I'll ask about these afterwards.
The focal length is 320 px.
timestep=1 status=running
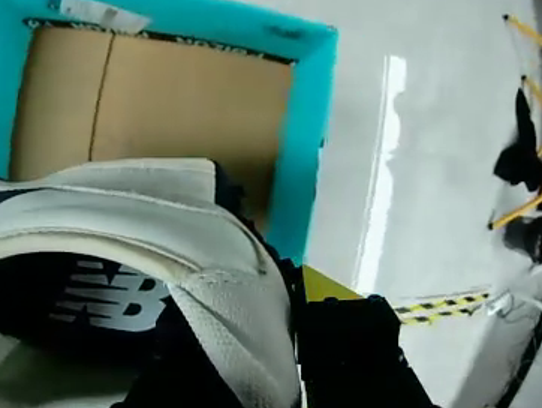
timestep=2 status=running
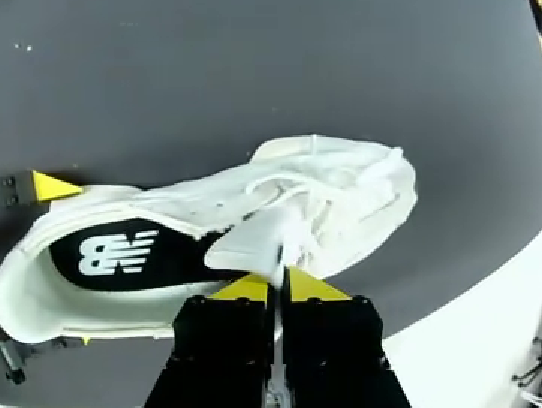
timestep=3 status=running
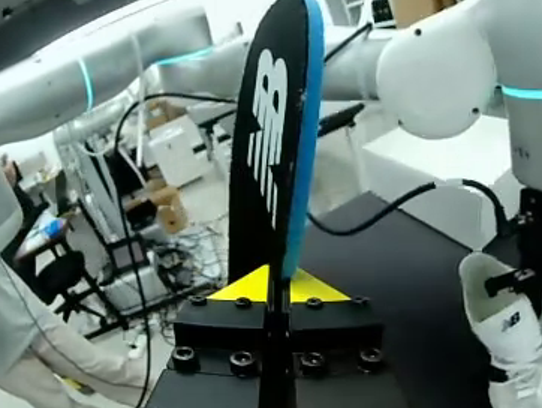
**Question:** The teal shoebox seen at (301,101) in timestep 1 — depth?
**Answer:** The depth is 340 millimeters.

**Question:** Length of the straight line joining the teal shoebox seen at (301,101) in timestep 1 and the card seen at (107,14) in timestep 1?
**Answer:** Straight line: 246 millimeters.

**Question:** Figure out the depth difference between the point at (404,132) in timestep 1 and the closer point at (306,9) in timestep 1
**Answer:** Looks like 177 millimeters.

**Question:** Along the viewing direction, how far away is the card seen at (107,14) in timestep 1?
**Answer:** That's 270 millimeters.

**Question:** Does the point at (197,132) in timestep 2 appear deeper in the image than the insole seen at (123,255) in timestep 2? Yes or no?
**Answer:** Yes

